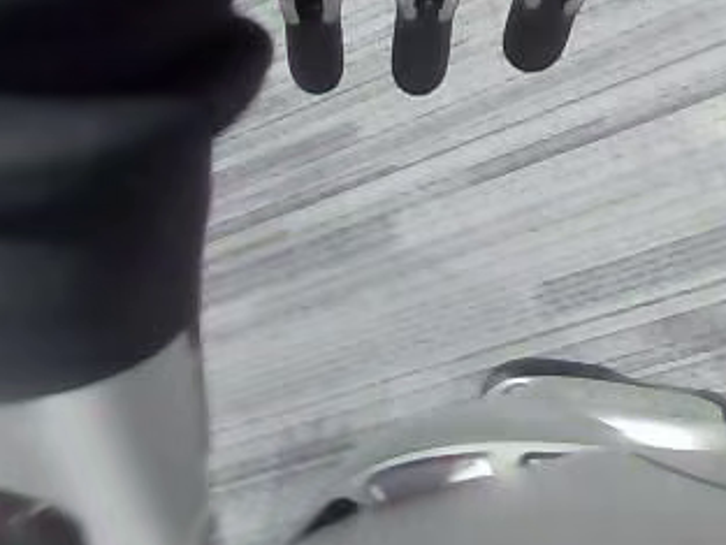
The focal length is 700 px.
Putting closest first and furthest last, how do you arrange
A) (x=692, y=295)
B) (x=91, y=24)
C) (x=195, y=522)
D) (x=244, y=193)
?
(x=91, y=24), (x=195, y=522), (x=692, y=295), (x=244, y=193)

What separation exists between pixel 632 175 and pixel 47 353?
2.067 ft

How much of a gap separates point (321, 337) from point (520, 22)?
51.6 cm

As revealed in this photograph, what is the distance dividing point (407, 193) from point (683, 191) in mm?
243

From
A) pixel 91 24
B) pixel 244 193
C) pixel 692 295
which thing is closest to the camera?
pixel 91 24

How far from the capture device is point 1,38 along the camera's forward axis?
4.0 centimetres

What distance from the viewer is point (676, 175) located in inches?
24.12

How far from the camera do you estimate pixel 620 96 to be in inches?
25.13

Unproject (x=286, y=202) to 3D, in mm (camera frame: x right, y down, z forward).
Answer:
(-81, -74, 725)

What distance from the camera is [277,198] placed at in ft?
2.40

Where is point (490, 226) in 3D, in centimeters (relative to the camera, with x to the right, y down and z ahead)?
(11.7, -4.4, 65.3)

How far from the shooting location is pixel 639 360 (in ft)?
1.96

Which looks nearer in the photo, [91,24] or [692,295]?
[91,24]

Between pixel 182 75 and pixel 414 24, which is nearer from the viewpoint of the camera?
pixel 182 75

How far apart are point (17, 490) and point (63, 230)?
0.04 metres

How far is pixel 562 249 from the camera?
0.63m

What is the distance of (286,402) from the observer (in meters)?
0.69

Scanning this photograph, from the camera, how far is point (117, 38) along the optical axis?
0.04 metres

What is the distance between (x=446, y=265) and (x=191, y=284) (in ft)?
1.96

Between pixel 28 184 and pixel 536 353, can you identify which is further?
pixel 536 353

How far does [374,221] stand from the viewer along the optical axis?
69.1 centimetres

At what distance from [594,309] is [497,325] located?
84 millimetres

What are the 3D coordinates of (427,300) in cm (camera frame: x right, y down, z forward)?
(6.0, 2.5, 65.9)
